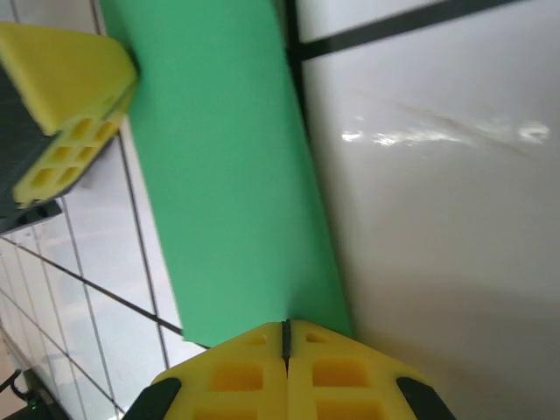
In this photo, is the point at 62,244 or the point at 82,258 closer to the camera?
the point at 82,258

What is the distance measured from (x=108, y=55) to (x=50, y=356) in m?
0.40

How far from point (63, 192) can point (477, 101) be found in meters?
0.16

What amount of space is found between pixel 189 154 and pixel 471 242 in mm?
85

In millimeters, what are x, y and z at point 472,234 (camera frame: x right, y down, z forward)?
(37, 4, 66)

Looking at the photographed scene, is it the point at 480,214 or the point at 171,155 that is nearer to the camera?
the point at 480,214

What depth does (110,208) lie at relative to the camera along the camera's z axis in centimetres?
17.6

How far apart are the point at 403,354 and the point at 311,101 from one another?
0.07m

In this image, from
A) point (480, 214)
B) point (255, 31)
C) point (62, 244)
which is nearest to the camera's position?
point (480, 214)

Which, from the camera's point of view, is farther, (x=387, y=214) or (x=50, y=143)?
(x=50, y=143)

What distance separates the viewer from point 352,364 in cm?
7.0

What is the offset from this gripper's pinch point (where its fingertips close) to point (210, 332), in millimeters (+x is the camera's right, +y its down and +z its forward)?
(-29, 11, 40)

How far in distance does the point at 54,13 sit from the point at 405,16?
17.5 centimetres

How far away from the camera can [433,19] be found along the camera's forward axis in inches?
2.42

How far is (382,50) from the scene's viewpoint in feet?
0.23

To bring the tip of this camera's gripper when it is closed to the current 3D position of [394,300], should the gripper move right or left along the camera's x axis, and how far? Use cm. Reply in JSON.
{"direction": "right", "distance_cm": 2.5}

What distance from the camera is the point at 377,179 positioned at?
0.08 meters

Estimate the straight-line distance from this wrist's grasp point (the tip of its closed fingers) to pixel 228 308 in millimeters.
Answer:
32

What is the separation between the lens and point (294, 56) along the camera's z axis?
8.2cm

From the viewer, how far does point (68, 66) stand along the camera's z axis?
0.349ft

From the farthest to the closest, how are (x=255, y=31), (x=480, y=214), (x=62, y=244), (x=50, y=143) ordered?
(x=62, y=244), (x=50, y=143), (x=255, y=31), (x=480, y=214)

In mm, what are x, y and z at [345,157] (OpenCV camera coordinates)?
(15, -13, 80)

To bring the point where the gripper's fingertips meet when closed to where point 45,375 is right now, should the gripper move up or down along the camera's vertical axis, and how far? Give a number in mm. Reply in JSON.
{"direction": "down", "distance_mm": 177}

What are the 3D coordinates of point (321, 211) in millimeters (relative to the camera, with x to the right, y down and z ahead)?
(10, -1, 85)

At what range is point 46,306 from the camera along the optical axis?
1.096 ft

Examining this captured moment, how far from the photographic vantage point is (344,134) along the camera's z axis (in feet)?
0.26

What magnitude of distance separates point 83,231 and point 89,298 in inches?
2.15
